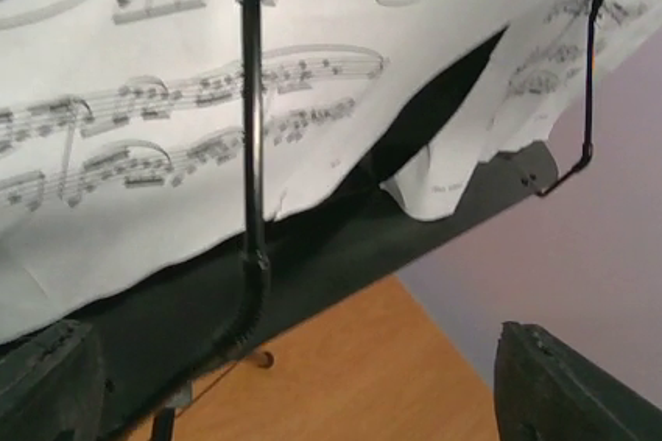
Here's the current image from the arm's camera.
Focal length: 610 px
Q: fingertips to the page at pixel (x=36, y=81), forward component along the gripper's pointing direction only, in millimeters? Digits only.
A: 20
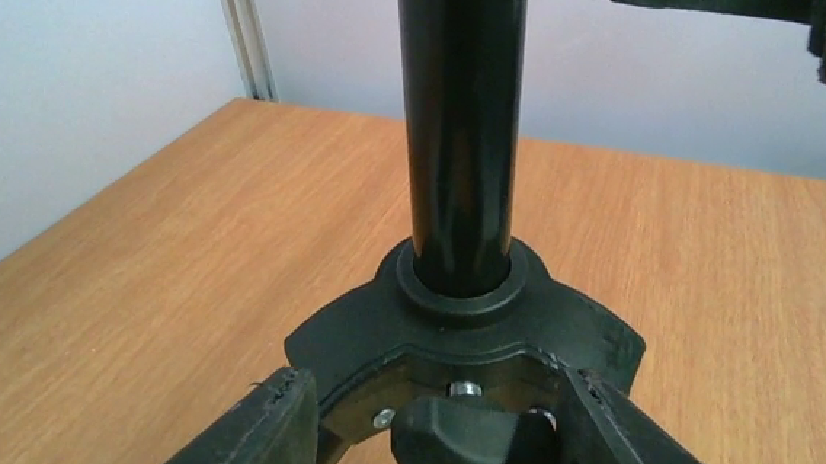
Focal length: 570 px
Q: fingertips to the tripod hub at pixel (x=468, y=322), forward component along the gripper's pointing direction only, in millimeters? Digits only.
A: 15
